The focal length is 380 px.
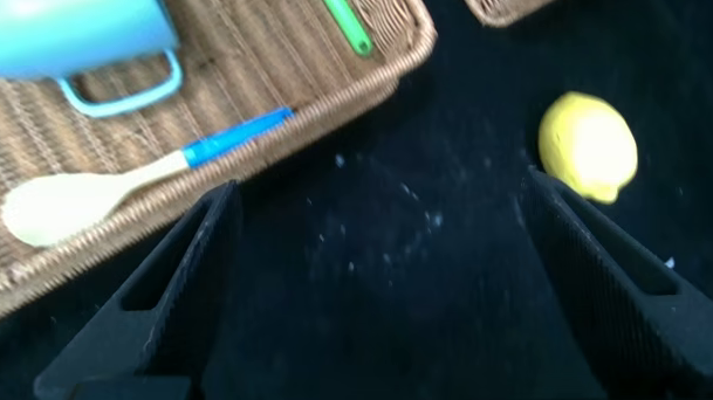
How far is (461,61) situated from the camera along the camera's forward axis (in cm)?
32.6

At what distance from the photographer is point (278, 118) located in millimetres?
257

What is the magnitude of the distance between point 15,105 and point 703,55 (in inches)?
23.71

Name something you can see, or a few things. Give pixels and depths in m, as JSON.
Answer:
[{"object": "blue-handled spoon", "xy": [88, 201], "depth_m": 0.227}]

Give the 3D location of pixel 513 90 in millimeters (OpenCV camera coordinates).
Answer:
(138, -96, 334)

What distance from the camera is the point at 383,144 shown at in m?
0.299

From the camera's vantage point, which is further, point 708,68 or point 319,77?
point 708,68

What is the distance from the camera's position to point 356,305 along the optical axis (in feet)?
0.914

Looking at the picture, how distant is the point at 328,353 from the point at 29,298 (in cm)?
19.3

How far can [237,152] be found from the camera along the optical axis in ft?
0.672

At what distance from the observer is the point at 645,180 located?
0.357 m

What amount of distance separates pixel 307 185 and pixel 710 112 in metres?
0.414

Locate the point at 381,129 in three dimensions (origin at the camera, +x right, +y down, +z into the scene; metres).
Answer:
(0.019, -0.056, 0.300)

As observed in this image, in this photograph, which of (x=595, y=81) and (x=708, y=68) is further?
(x=708, y=68)

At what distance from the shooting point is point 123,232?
0.709ft

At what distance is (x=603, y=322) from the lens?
8.8 centimetres

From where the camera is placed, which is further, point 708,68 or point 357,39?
point 708,68

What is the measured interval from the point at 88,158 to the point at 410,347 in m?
0.259
